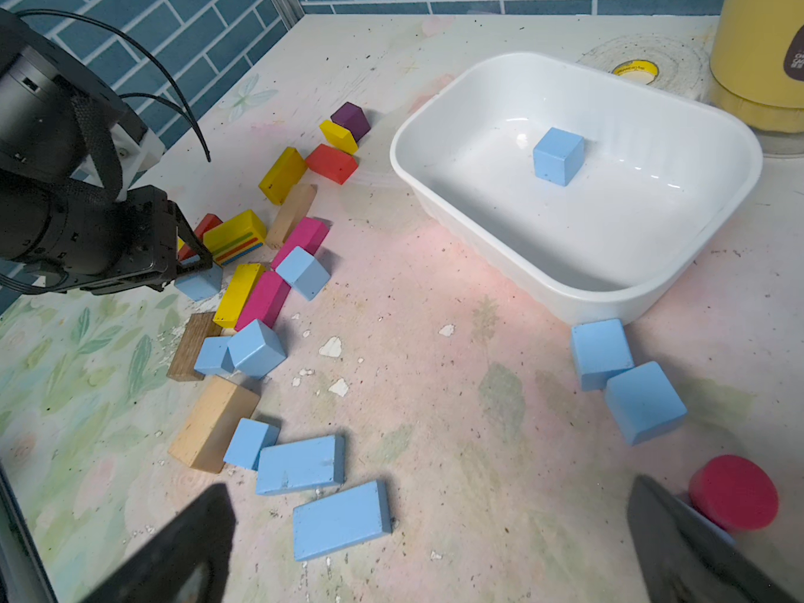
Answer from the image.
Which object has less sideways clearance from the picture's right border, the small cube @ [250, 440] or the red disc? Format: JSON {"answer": "the red disc"}
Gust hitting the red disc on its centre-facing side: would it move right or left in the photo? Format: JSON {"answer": "right"}
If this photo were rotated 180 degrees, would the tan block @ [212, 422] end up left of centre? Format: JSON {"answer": "no"}
